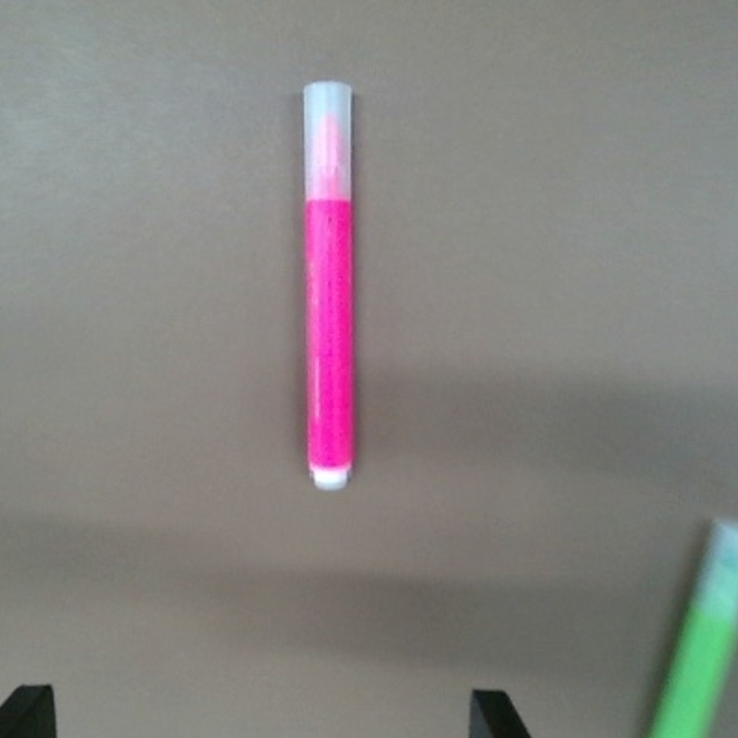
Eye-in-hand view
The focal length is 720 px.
If I crop a thin strip at a time from the right side, which of the light green pen at pixel [735, 551] or the magenta pen at pixel [327, 101] stays in the picture longer? Answer in JSON. -> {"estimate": "the magenta pen"}
Sliding a ruler held flat across the picture from its top edge downward, which of the light green pen at pixel [735, 551] or the magenta pen at pixel [327, 101] does the ruler reach first? Answer in JSON. -> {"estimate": "the magenta pen"}
